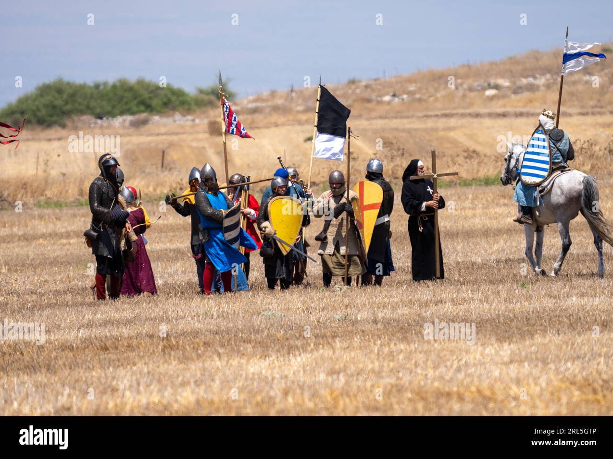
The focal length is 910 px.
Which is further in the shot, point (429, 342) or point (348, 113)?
point (348, 113)

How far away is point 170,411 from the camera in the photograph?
253 inches

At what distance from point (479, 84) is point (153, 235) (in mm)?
47410

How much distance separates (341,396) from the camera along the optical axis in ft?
21.8

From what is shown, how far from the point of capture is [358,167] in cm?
3665

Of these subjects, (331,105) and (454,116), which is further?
(454,116)

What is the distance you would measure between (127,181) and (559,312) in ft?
89.4

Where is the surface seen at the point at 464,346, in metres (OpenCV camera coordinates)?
(1.41, 1.05, 8.12)

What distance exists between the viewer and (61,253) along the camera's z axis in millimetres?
19366

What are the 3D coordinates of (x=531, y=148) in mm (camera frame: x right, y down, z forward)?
(3173, -1152, 12840)

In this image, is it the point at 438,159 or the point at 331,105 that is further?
the point at 438,159

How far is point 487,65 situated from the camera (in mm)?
73231

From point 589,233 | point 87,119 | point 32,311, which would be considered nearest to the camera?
point 32,311

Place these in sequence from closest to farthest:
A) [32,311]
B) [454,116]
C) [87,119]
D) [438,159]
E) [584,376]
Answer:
[584,376], [32,311], [438,159], [454,116], [87,119]

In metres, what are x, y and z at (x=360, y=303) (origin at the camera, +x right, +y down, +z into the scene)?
(0.64, 0.88, 10.73)

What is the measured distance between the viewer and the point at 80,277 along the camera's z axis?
1547cm

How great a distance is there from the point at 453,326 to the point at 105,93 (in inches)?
2780

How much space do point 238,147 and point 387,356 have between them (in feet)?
118

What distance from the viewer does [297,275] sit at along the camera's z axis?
1329cm

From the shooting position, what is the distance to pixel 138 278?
1259 cm

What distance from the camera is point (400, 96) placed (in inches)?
2591

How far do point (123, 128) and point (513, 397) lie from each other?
56.8 metres

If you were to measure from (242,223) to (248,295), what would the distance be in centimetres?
205
